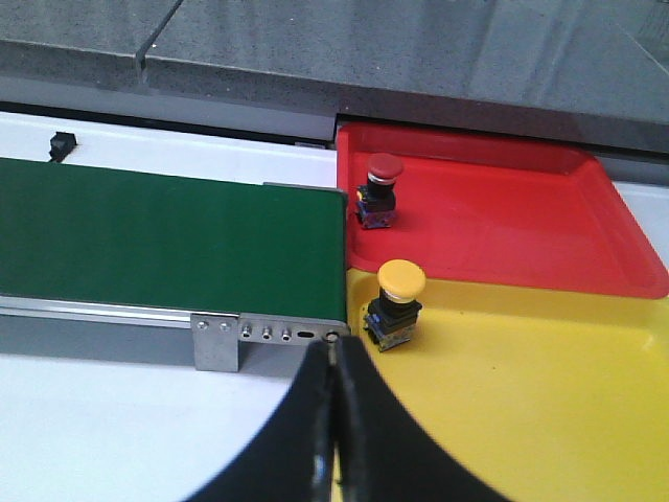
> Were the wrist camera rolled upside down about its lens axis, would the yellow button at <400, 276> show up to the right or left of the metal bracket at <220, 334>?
Left.
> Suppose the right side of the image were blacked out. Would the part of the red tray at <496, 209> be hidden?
Yes.
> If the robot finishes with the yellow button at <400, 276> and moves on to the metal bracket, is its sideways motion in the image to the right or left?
Left.
